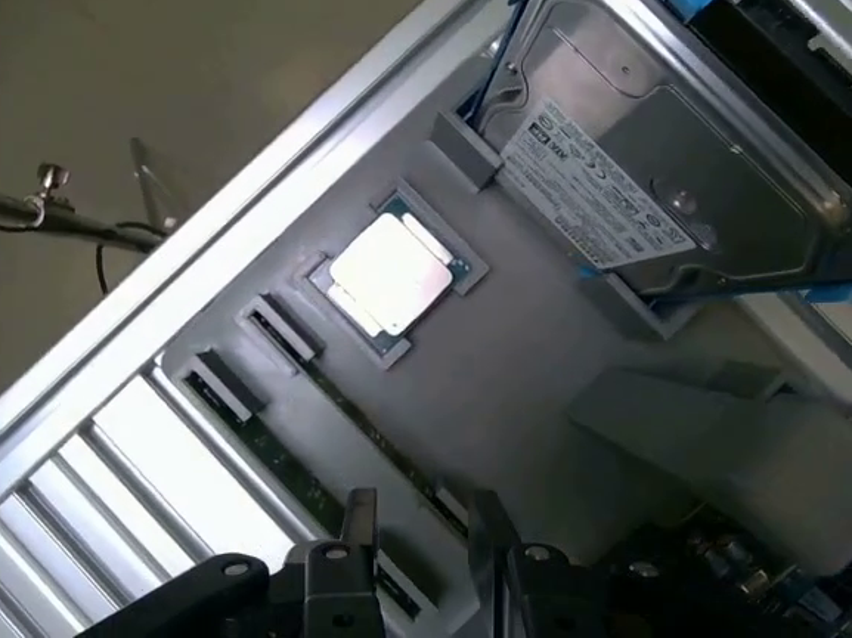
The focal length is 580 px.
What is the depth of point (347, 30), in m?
1.13
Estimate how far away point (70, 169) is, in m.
1.13
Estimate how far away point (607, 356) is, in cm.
25.9
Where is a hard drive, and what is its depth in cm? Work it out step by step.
Location: (637, 146)
Endpoints: (517, 27), (777, 287)
Apparent span = sqrt((777 - 517)^2 + (287 - 27)^2) = 368 px
Physical span: about 9.8 cm
Distance from the camera = focal length * physical span / apparent span = 580 * 9.8 / 368 = 15.4 cm
